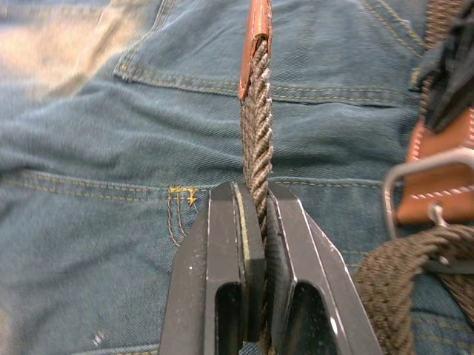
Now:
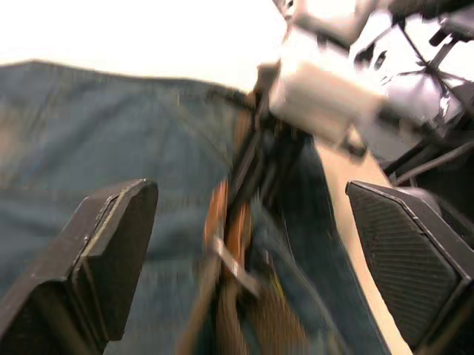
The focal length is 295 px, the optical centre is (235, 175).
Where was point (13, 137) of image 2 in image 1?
[138, 22]
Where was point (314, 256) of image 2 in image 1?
out of view
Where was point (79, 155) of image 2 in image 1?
[206, 38]
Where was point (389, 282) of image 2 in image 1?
on the gripper
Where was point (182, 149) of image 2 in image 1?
[340, 25]
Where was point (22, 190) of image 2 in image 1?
[145, 77]
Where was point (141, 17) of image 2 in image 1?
out of view
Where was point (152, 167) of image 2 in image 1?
[298, 50]
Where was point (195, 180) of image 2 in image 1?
[361, 65]
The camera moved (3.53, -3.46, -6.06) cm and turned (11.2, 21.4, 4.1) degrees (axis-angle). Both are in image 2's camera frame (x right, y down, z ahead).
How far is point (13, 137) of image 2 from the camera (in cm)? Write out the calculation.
Match in image 1: (138, 22)
Lens distortion: small
Without the rotation = (138, 22) rotated by (-11.2, -21.4, -4.1) degrees = (-4, 77)
Parallax in y = 77 - 137 = -60 px
Pixels from centre = 77 - 175 = -98 px
Depth = (focal length * move down - pixels from centre * move ahead) / parallax = (295 * (-3.46) - (-98) * (-6.06)) / (-60) = (-1020.7 - 593.88) / (-60) = -1614.58 / (-60) = 26.9 cm
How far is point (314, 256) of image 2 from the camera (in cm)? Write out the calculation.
Match in image 1: out of view, so can't triangulate
Estimated depth: about 21.3 cm
